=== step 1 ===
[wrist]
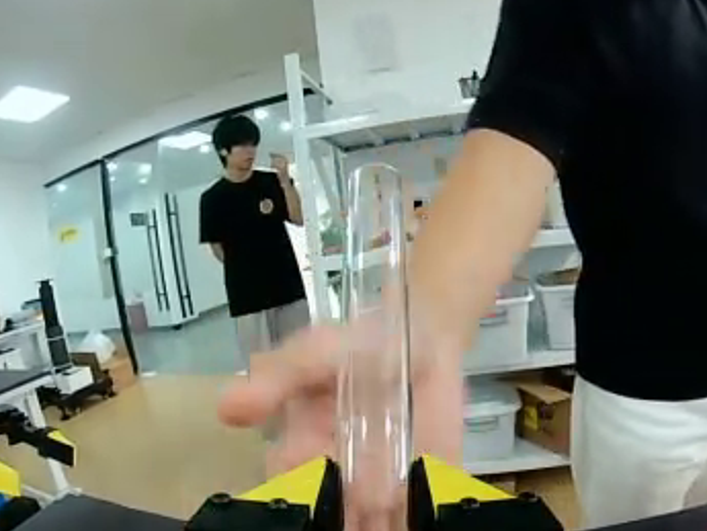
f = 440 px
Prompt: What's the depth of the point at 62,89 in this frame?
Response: 286 cm

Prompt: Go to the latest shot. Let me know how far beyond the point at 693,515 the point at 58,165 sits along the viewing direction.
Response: 391 cm

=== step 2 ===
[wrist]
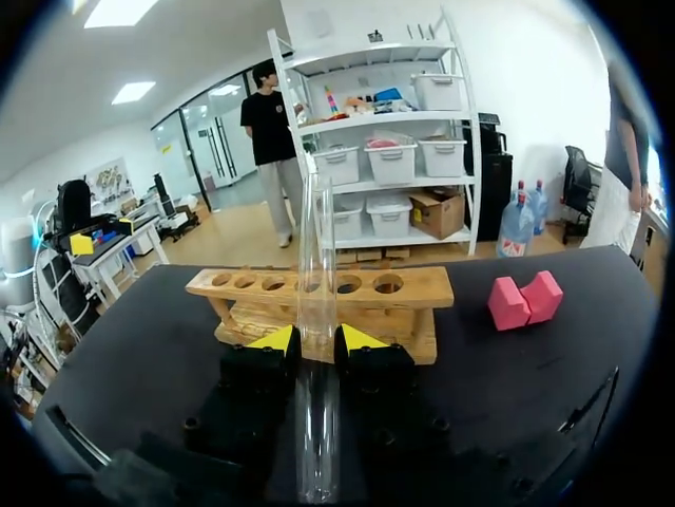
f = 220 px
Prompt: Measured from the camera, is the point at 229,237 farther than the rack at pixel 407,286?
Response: Yes

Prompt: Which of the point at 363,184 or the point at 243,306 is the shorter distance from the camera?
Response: The point at 243,306

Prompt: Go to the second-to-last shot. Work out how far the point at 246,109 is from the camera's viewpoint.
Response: 347 cm

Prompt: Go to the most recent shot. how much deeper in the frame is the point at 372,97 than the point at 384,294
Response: 118 cm

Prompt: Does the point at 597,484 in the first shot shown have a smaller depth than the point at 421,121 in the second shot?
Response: Yes

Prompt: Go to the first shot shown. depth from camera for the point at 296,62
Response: 150 cm

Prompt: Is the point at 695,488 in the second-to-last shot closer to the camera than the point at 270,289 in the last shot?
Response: No

